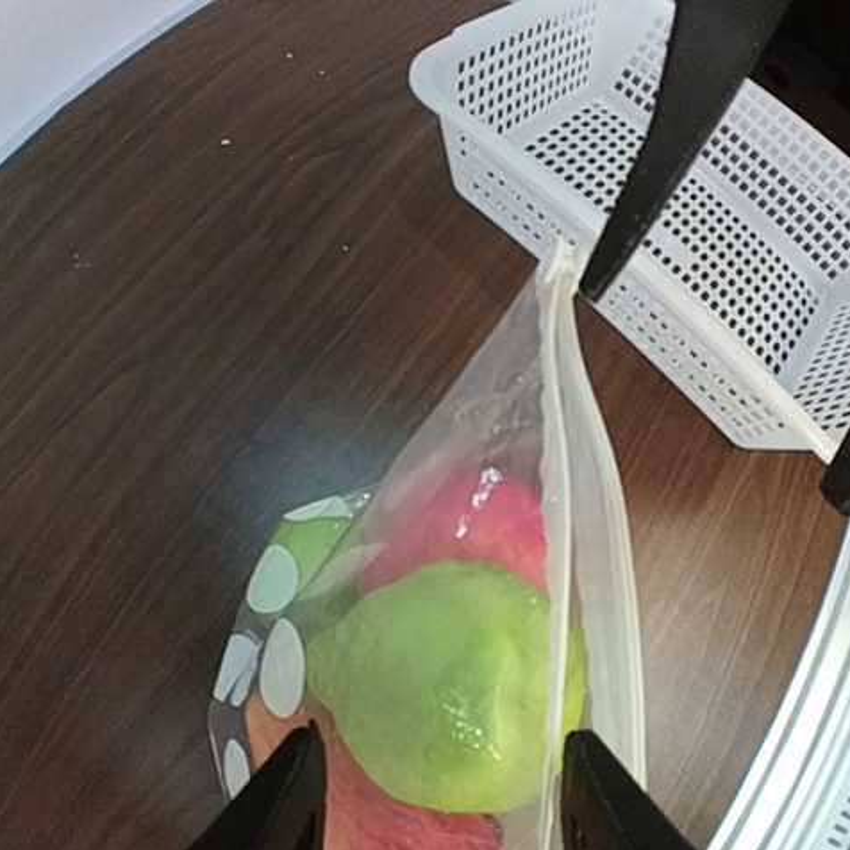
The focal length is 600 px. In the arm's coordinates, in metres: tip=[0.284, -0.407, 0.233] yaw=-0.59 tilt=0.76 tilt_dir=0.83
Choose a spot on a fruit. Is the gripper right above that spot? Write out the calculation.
Fruit: at (431, 674)
Spot straight below the gripper: (420, 728)
Gap right in the picture: about 0.002 m
Gap up in the picture: about 0.013 m
Picture right, in the arm's axes = (cos(yaw), sin(yaw)) = (cos(-0.59), sin(-0.59)) = (0.831, -0.556)
Picture up, in the arm's axes = (-sin(yaw), cos(yaw)) = (0.556, 0.831)
Move = gap right * picture right + gap up * picture up = 0.002 * (0.831, -0.556) + 0.013 * (0.556, 0.831) = (0.009, 0.010) m
Goal = tip + move = (0.284, -0.407) + (0.009, 0.010) = (0.293, -0.397) m
Length of the move = sqrt(0.009^2 + 0.010^2) = 0.013 m
Lined up (within 0.02 m)? 0.013 < 0.02, so yes
